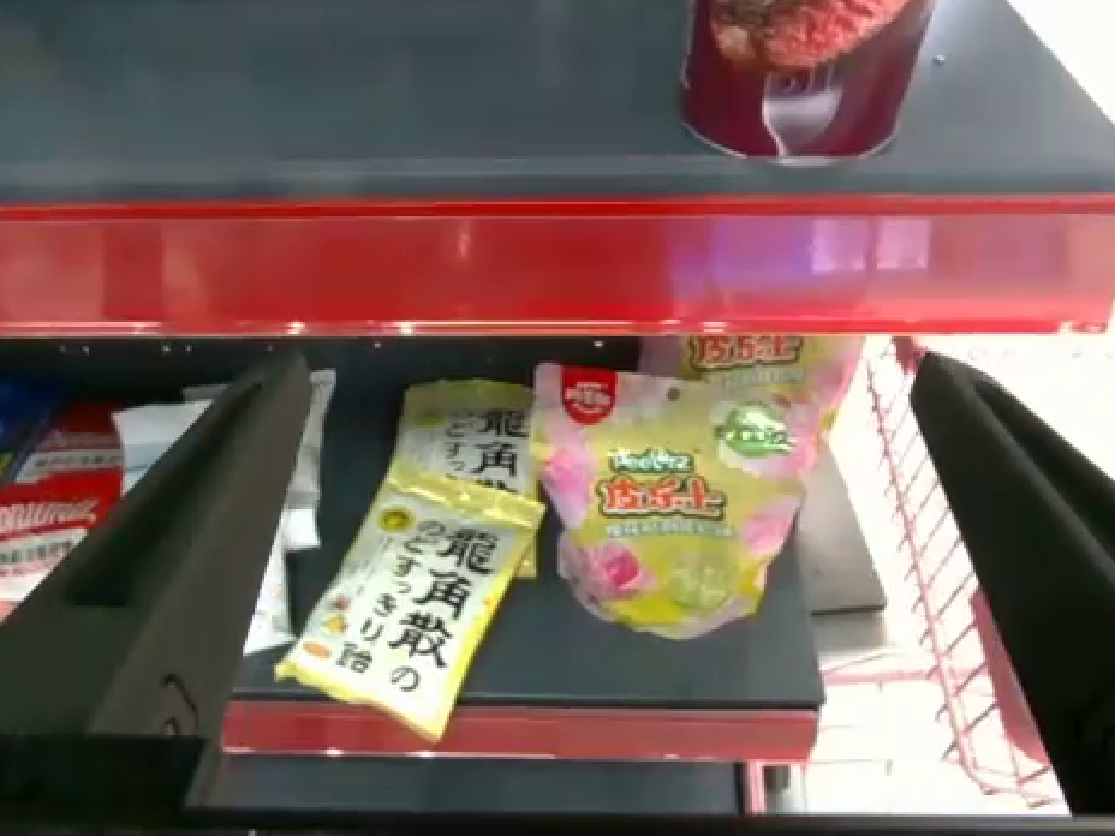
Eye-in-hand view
The camera is separated from the yellow bag located at <431, 582> by 58.3 cm.
The estimated length of the yellow bag located at <431, 582> is 18.3 cm.
Depth-wise, of the maroon can and the pink-and-yellow bag located at <683, 491>, the nearer is the maroon can.
